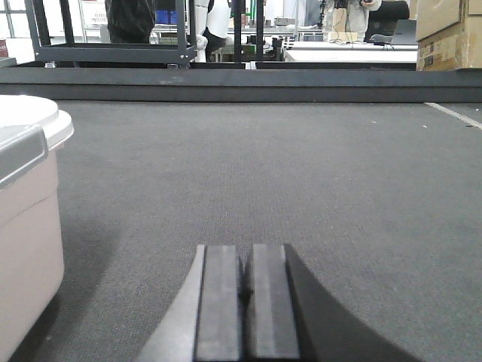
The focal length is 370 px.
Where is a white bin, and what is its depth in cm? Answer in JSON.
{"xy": [35, 128], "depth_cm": 23.6}
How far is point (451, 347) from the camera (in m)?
0.262
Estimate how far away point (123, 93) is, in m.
0.954
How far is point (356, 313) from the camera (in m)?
0.322
